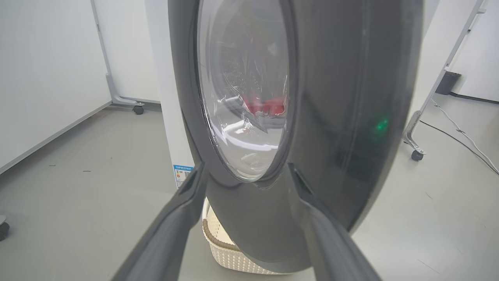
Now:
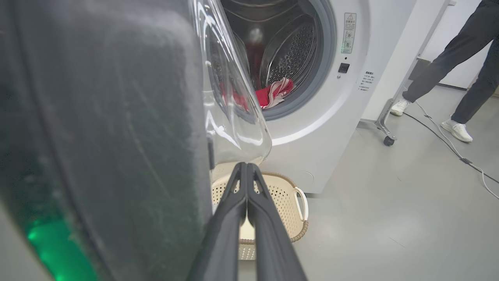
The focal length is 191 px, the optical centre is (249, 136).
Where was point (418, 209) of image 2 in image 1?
[452, 231]
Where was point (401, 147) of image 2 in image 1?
[432, 162]
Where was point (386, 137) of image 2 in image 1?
[414, 151]
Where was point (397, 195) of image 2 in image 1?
[428, 215]
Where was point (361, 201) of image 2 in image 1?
[387, 219]
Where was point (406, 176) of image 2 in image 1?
[437, 195]
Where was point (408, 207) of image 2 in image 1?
[440, 228]
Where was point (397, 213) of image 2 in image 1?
[428, 234]
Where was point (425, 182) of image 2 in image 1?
[460, 201]
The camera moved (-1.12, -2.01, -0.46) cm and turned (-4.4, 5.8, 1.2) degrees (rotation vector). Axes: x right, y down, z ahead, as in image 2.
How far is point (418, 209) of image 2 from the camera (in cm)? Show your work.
Same point in image 1: (452, 231)
Lens distortion: too large to triangulate
Depth ≈ 68.8 cm
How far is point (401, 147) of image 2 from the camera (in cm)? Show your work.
Same point in image 1: (432, 162)
Lens distortion: too large to triangulate
Depth ≈ 103.5 cm
